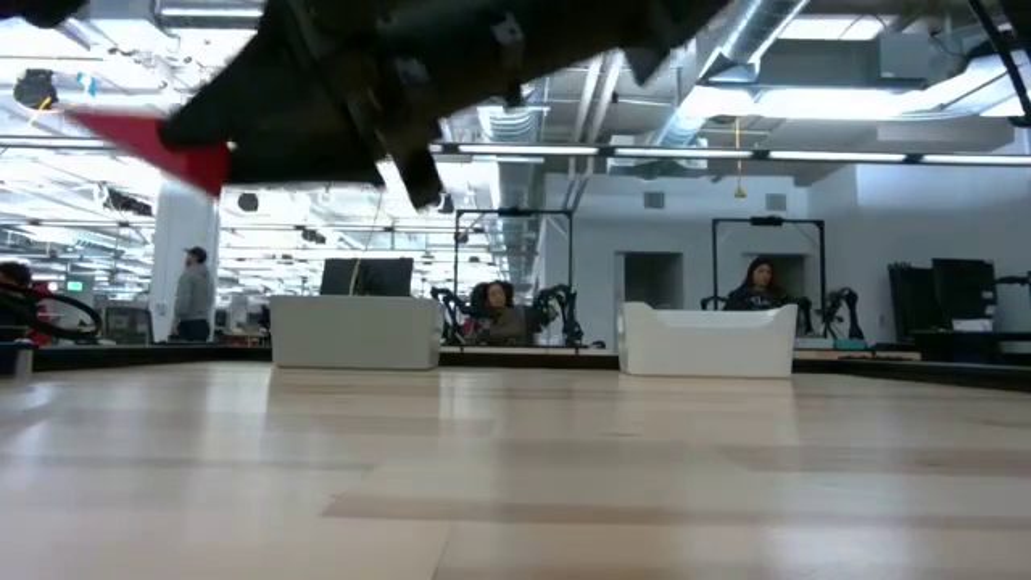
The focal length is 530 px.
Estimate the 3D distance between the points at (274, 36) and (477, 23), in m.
0.078
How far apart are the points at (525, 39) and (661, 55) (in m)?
0.061
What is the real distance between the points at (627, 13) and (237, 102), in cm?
16.3
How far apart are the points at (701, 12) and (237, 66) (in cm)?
20.9
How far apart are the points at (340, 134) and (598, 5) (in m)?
0.128
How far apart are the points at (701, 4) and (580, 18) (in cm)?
7.0
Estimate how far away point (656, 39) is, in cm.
22.7
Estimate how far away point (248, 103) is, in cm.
19.9
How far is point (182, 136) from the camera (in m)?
0.207
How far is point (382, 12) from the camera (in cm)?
16.9
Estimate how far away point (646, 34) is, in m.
0.231
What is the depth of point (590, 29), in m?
0.224
